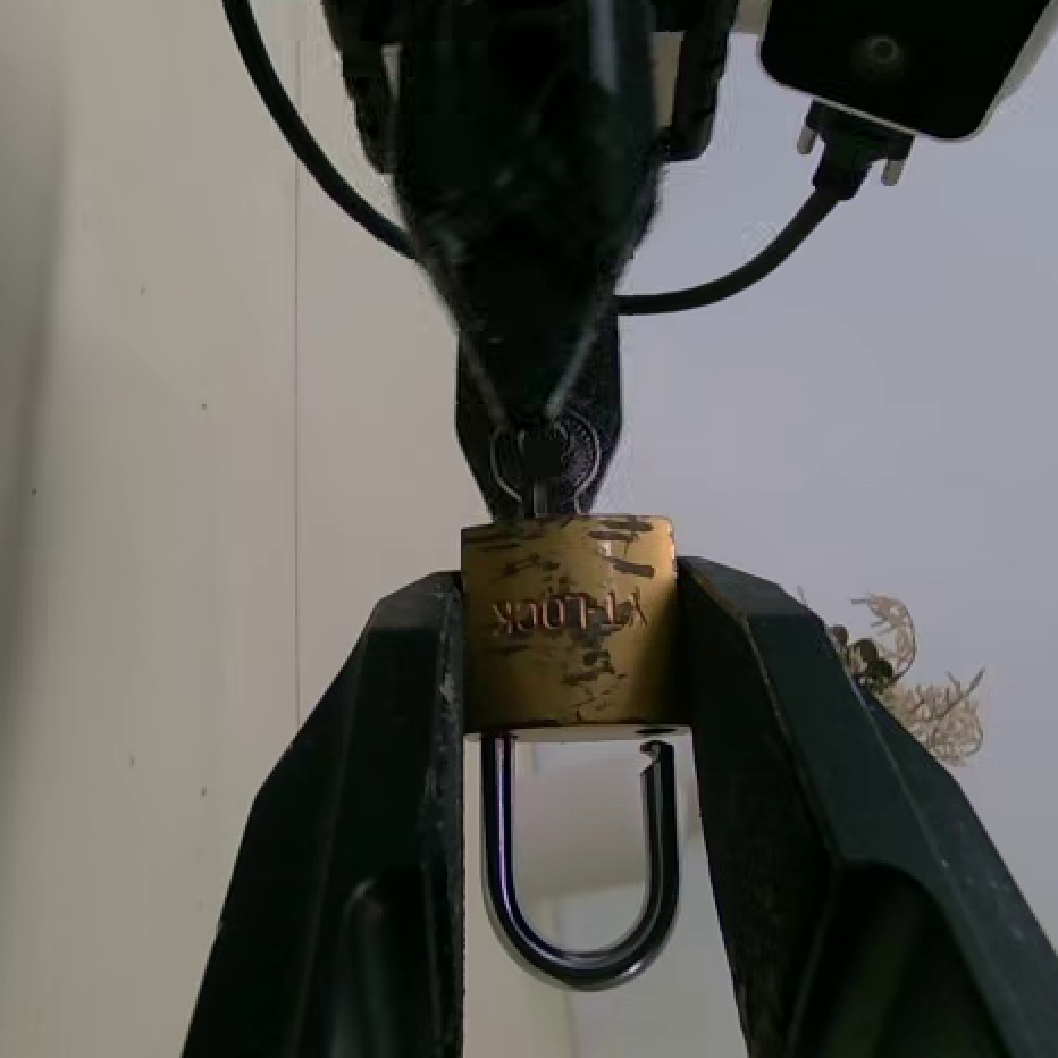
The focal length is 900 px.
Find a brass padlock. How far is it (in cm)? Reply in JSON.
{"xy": [571, 593], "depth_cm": 9.3}
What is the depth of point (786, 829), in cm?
6.5
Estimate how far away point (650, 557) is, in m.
0.10
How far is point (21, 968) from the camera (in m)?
0.20
